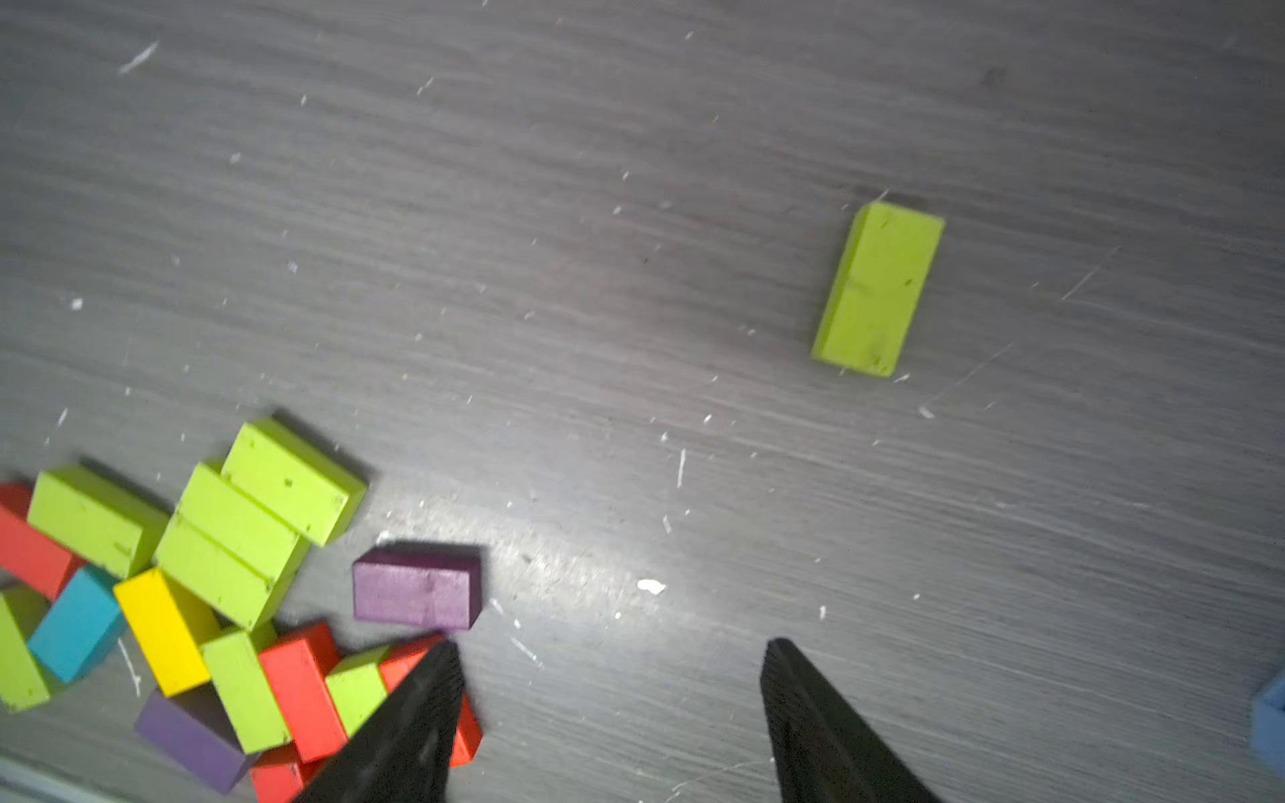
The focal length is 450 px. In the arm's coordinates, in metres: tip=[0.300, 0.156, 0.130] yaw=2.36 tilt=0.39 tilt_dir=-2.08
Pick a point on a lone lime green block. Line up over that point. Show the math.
Lone lime green block: pixel (877, 288)
Where the gripper would land: (652, 498)
Offset right in the picture ~ 0.088 m
Offset up in the picture ~ 0.086 m
Picture right, in the arm's axes = (cos(yaw), sin(yaw)) = (cos(2.36), sin(2.36)) = (-0.710, 0.704)
Picture up, in the arm's axes = (-sin(yaw), cos(yaw)) = (-0.704, -0.710)
Move = offset right * picture right + offset up * picture up = 0.088 * (-0.710, 0.704) + 0.086 * (-0.704, -0.710) = (-0.123, 0.001) m
Goal = tip + move = (0.300, 0.156) + (-0.123, 0.001) = (0.177, 0.157) m
Length of the move = sqrt((-0.123)**2 + 0.001**2) = 0.123 m
Already lined up (within 0.02 m)? 0.123 >= 0.02, so no
